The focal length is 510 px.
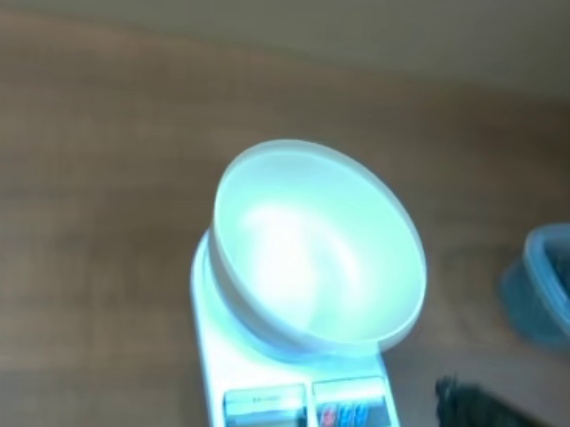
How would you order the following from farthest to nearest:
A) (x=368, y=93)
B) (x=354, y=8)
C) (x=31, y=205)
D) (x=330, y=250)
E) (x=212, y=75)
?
(x=368, y=93) → (x=354, y=8) → (x=212, y=75) → (x=330, y=250) → (x=31, y=205)

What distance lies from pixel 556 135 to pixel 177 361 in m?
0.71

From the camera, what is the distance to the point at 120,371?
1.153 feet

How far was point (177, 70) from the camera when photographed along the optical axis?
1.820ft

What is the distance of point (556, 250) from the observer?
56.3 centimetres

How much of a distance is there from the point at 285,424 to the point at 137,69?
0.39 meters

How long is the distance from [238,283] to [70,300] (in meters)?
0.14

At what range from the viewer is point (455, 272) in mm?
563

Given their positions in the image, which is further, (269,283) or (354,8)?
(354,8)

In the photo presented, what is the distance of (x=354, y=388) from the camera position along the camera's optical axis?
1.325 ft

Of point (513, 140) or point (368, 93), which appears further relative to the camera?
point (513, 140)

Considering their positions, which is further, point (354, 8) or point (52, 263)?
point (354, 8)

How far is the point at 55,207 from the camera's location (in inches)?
15.72

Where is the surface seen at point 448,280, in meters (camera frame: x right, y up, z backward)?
(0.166, -0.070, -0.552)

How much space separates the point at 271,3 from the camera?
582mm

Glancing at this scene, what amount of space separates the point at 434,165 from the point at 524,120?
24.8 centimetres

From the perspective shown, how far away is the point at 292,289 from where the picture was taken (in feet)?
1.35

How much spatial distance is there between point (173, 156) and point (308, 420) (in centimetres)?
26.8

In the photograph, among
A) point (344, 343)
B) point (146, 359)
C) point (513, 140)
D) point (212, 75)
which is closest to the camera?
point (344, 343)

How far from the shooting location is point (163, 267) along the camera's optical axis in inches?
16.30

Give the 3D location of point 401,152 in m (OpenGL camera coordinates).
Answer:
(0.138, 0.073, -0.642)

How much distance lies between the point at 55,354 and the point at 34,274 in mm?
66

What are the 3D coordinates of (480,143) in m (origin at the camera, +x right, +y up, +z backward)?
(0.261, 0.094, -0.728)
